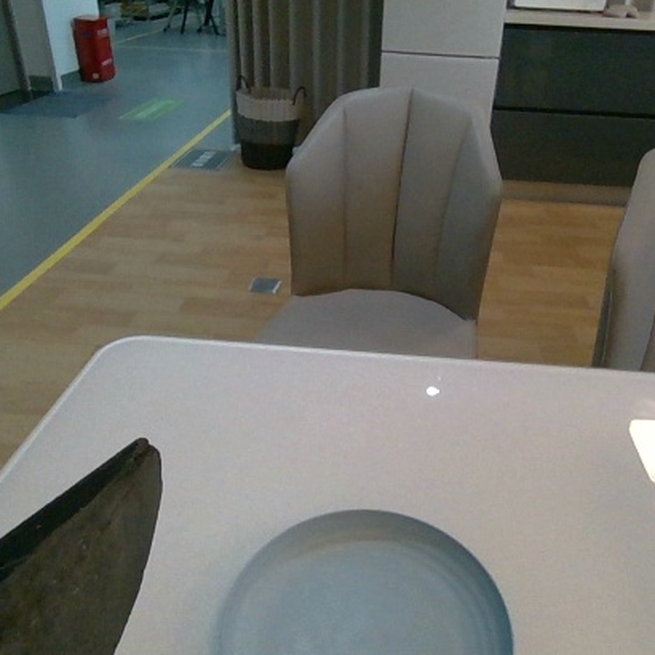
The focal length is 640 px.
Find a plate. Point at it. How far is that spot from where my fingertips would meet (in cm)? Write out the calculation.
Where the fingertips would meet: pixel (417, 466), depth: about 10.2 cm
Plate: pixel (365, 607), depth: about 48.2 cm
Forward = object depth - fingertip depth = 48.2 - 10.2 = 38.0 cm
Right of the fingertips: about -0.6 cm
Down from the fingertips: about 18.8 cm
Distance = sqrt(forward^2 + right^2 + down^2) = sqrt(38.0^2 + (-0.6)^2 + 18.8^2) = 42.4 cm
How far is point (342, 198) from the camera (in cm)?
136.6
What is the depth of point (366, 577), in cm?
50.6
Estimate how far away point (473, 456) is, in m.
0.647
